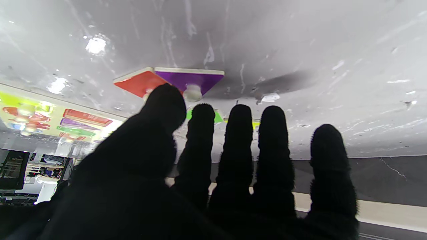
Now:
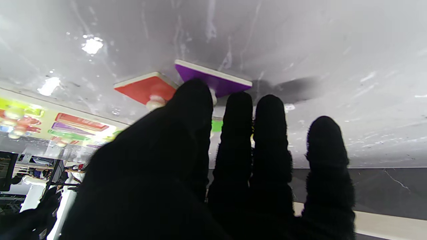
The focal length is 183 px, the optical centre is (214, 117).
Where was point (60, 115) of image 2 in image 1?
[67, 111]
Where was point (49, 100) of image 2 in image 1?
[57, 97]
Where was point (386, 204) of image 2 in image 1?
[383, 192]
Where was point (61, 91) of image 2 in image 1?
[67, 88]
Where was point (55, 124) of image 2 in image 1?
[63, 121]
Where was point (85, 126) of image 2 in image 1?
[91, 122]
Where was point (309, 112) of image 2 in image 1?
[294, 101]
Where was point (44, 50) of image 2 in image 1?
[51, 51]
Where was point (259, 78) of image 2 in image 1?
[241, 70]
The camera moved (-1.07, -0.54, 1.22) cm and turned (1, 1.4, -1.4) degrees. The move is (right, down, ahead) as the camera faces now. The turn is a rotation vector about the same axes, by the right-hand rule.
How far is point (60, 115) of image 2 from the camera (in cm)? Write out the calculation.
Match in image 1: (67, 111)
Lens distortion: small
Corrected for the turn = (67, 111) rotated by (-1, -1.4, 1.4) degrees = (60, 110)
Shift in y = 110 - 115 = -5 px, too small to triangulate
Estimated depth ~ 19.1 cm
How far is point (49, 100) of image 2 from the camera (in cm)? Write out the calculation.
Match in image 1: (57, 97)
Lens distortion: small
Corrected for the turn = (57, 97) rotated by (-1, -1.4, 1.4) degrees = (50, 96)
Shift in y = 96 - 100 = -4 px, too small to triangulate
Estimated depth ~ 16.3 cm
